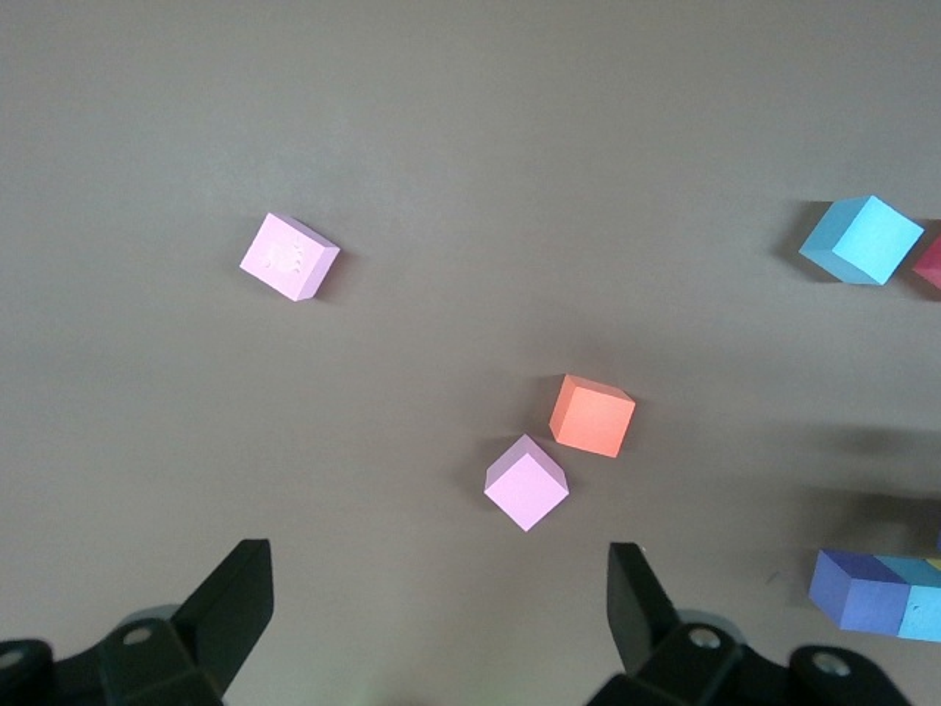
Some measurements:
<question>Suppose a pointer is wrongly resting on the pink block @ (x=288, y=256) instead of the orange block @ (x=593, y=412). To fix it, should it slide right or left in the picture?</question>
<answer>right</answer>
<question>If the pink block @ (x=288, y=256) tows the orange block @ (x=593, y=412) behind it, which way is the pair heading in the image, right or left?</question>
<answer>left</answer>
